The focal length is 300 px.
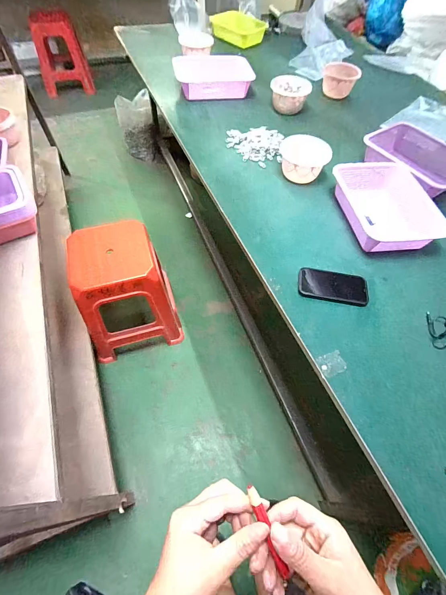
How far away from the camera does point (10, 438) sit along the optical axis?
1.958 ft

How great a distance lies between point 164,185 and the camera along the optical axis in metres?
1.759

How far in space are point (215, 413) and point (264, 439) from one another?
206mm

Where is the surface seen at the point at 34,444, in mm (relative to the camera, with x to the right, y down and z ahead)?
(-373, 291, 590)

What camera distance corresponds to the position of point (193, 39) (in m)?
1.241

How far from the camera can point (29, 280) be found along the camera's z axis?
80.8 cm

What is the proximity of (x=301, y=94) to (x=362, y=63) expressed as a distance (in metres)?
0.515

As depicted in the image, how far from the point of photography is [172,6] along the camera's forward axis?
54.78 inches

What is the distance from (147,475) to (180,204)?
1329mm

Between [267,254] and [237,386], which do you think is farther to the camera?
[237,386]

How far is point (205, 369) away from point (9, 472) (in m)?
0.748

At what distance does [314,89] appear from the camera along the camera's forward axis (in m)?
1.181

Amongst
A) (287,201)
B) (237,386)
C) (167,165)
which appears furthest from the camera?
(167,165)

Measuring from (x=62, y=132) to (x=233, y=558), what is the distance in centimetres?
250.8

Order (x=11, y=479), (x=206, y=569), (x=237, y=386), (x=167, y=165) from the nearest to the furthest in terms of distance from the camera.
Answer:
(x=206, y=569), (x=11, y=479), (x=237, y=386), (x=167, y=165)

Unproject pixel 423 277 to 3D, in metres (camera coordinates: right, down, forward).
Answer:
(0.483, -0.048, 0.719)

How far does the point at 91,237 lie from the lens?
1.032 meters

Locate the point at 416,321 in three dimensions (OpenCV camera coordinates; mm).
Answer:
(428, 52, 660)

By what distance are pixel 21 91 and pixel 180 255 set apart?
0.983m

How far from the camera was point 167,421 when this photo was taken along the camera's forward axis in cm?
111.6

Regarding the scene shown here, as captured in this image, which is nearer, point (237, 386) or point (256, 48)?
point (237, 386)

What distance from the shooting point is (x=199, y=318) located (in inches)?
53.74

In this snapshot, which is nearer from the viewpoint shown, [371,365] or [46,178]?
[371,365]
